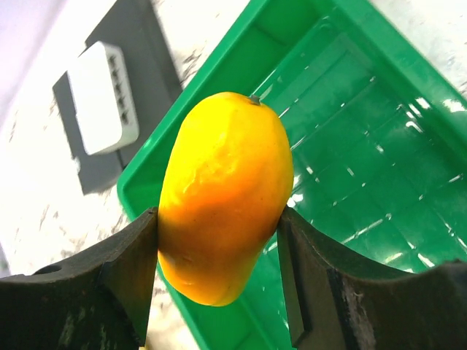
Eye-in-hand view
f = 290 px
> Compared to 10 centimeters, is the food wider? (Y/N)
N
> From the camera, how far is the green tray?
19.9 centimeters
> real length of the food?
9.9 centimeters
